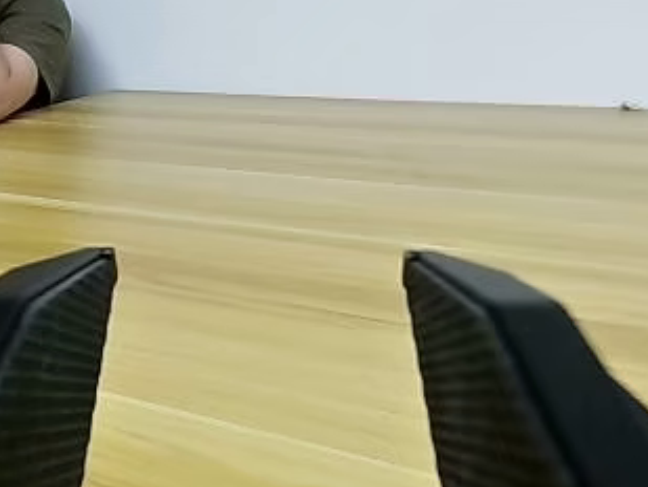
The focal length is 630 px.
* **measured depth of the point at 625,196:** 48 centimeters
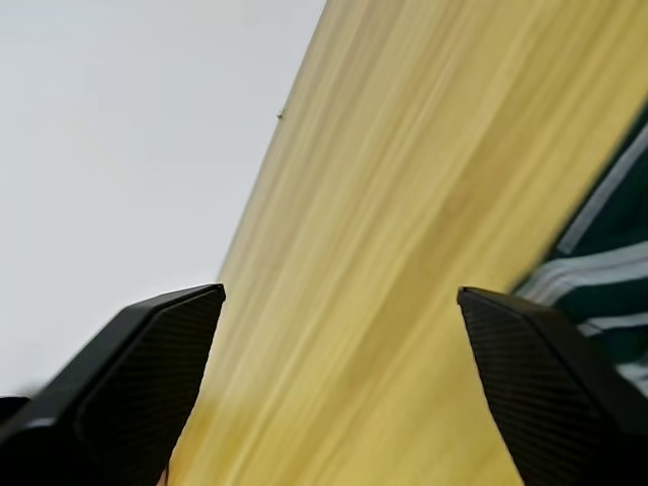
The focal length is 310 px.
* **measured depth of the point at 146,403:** 6 centimeters
